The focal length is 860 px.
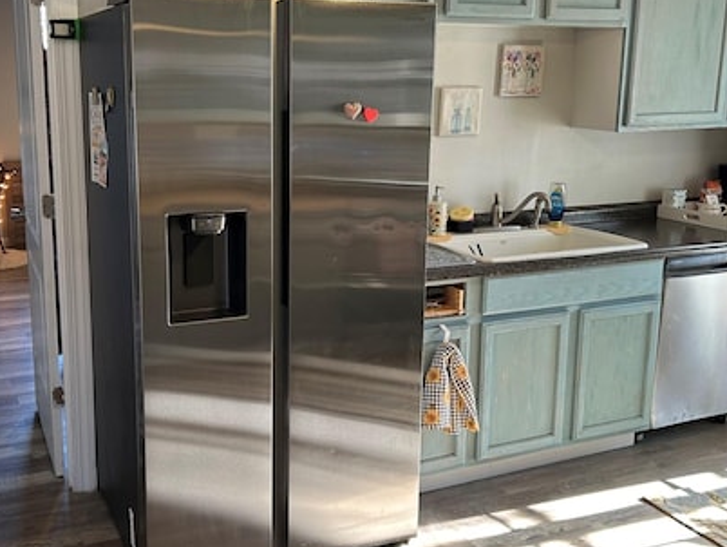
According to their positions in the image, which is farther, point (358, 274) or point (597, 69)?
point (597, 69)

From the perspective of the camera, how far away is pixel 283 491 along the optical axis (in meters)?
2.72

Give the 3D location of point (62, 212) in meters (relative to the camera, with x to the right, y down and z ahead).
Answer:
(-1.08, -0.22, 3.01)

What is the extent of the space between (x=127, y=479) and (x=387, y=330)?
959 millimetres

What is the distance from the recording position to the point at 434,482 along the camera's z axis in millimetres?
3339

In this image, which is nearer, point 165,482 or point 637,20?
point 165,482

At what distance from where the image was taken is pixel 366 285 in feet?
8.78

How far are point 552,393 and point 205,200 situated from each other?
1.72 metres

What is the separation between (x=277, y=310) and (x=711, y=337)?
2129 mm

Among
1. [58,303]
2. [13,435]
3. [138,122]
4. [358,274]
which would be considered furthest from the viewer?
[13,435]

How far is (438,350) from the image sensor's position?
307 centimetres

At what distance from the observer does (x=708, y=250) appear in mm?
3674

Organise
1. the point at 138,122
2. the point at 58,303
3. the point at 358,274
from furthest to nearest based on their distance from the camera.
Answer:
1. the point at 58,303
2. the point at 358,274
3. the point at 138,122

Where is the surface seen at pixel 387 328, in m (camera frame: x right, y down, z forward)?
(0.08, 0.18, 2.75)

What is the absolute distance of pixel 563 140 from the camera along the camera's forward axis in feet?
13.1

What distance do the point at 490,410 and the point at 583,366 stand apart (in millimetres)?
444

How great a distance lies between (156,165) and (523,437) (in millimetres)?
1878

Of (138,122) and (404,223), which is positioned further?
(404,223)

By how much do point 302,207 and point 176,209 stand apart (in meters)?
0.38

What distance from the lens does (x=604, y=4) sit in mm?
3523

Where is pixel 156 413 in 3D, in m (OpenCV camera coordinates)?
(-0.60, 0.41, 2.46)

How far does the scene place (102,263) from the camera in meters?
2.85

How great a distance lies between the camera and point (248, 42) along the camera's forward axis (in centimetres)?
234
